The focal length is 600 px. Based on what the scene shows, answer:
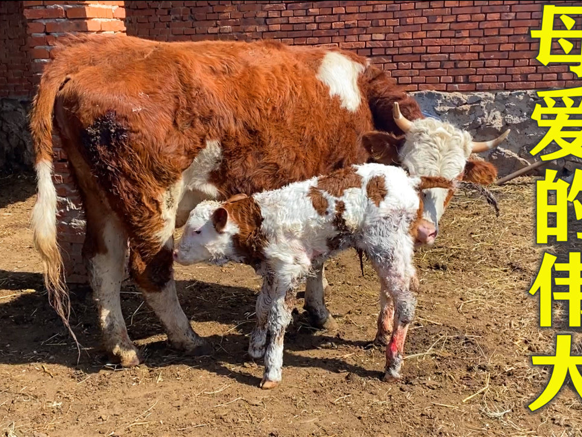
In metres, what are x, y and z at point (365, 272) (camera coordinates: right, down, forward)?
(0.73, 0.52, 5.86)

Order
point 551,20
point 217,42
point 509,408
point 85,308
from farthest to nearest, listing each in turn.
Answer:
point 551,20 > point 85,308 > point 217,42 > point 509,408

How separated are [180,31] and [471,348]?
6248 mm

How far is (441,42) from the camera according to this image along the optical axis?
7.76 metres

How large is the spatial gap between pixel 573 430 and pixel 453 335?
112 centimetres

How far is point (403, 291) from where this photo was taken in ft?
12.7

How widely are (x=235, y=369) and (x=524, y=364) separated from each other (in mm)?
2013

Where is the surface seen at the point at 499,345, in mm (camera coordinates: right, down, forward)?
(1536, 934, 4448)

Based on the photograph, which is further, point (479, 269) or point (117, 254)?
point (479, 269)

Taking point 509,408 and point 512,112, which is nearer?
point 509,408

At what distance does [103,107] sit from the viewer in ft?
12.3

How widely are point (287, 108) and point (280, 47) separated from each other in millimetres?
667

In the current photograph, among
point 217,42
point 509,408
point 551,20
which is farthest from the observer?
point 551,20

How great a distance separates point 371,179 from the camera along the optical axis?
3868 mm

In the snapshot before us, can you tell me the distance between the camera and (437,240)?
6.55m

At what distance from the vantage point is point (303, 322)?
485cm

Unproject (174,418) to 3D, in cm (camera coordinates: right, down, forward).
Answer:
(-71, 122, 368)

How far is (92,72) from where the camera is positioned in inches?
154

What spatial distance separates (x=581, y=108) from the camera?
7.69m

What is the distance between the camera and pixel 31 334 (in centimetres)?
486

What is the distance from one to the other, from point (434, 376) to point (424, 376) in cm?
8

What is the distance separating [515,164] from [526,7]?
1.99 metres

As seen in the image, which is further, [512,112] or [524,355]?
[512,112]
